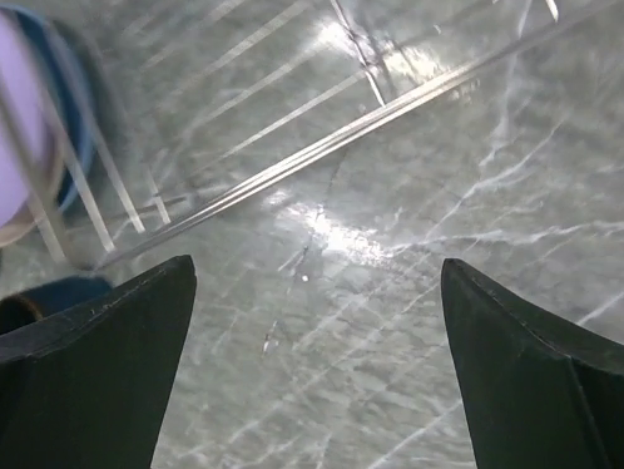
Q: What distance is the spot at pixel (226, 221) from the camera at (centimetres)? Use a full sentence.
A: The camera is separated from the spot at pixel (226, 221) by 40 centimetres.
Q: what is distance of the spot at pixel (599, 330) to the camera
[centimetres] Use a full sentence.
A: Along the camera's viewing axis, the spot at pixel (599, 330) is 30 centimetres out.
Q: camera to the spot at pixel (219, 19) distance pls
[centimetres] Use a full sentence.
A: The scene depth at the spot at pixel (219, 19) is 37 centimetres.
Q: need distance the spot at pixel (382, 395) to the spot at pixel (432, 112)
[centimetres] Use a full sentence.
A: A string stretched from the spot at pixel (382, 395) to the spot at pixel (432, 112) would measure 21 centimetres.
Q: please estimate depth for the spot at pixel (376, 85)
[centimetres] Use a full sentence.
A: From the viewpoint of this photo, the spot at pixel (376, 85) is 33 centimetres away.
